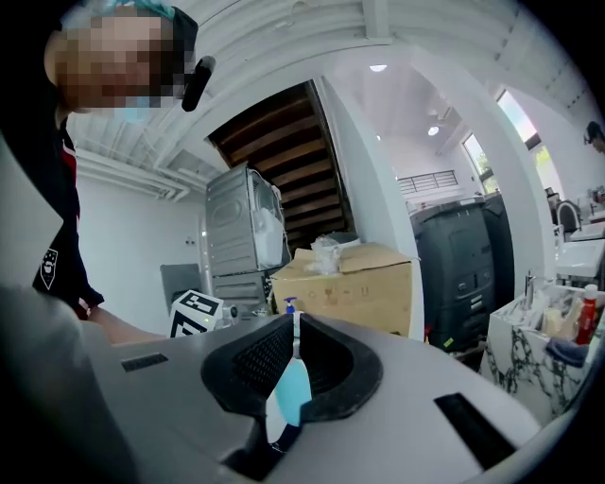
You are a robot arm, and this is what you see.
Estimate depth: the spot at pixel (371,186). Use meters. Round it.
Around 0.8m.
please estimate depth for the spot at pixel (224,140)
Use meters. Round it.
The camera is 1.3m from the spot at pixel (224,140).
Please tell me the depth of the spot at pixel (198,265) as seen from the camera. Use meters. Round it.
I'd estimate 2.2m.
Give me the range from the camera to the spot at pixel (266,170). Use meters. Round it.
Looks like 1.7m.
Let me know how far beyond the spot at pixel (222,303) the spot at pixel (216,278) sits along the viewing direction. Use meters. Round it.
by 0.8m
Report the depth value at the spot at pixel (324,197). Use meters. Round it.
The spot at pixel (324,197) sits about 2.1m away.
